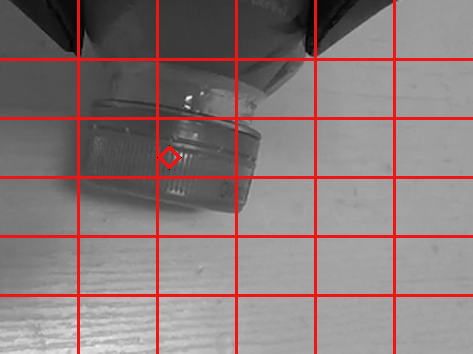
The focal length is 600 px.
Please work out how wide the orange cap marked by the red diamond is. 19 mm.
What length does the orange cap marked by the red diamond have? 38 mm.
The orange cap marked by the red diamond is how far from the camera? 124 mm.
